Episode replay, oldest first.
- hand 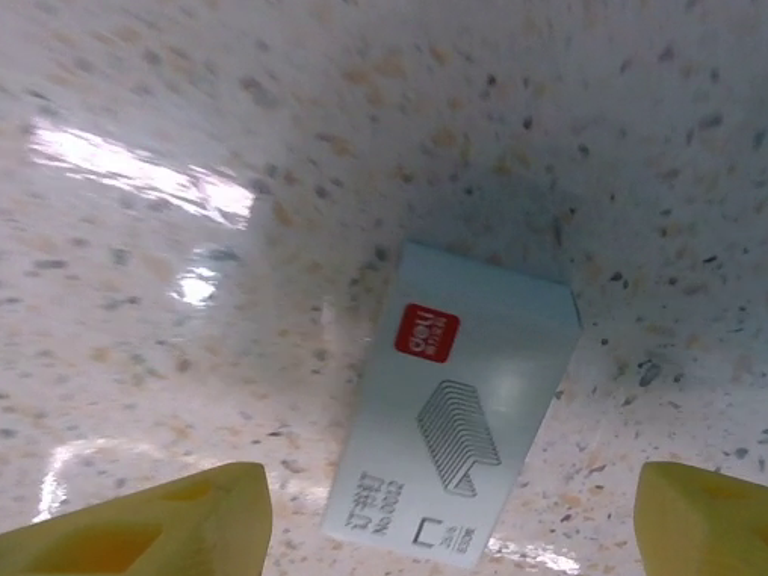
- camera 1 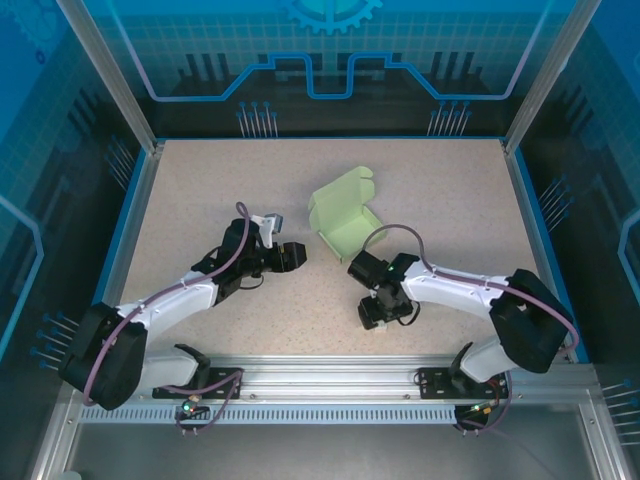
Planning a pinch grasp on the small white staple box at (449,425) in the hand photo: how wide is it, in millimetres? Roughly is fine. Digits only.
30
